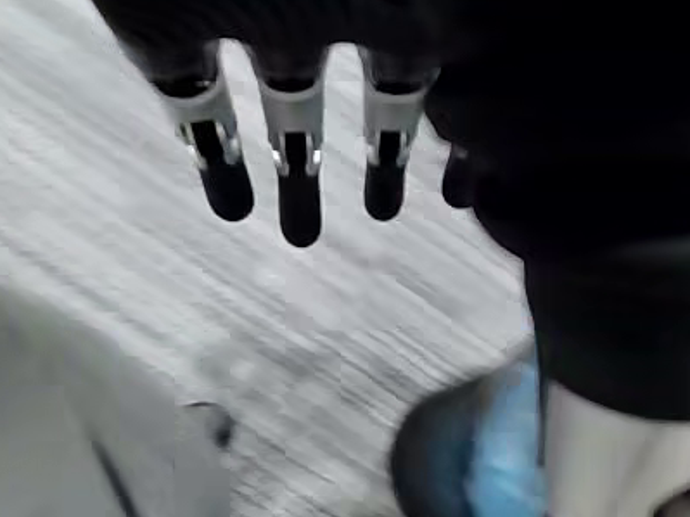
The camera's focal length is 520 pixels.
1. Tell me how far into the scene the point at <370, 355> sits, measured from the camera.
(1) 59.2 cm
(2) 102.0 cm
1
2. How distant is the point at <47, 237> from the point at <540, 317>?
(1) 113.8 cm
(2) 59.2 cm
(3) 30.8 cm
2
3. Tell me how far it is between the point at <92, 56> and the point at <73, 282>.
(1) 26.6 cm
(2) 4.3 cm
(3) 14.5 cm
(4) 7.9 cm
1
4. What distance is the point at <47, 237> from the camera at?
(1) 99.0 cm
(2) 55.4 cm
2
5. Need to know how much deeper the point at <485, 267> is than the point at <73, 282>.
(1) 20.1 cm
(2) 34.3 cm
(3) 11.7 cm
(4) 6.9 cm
3
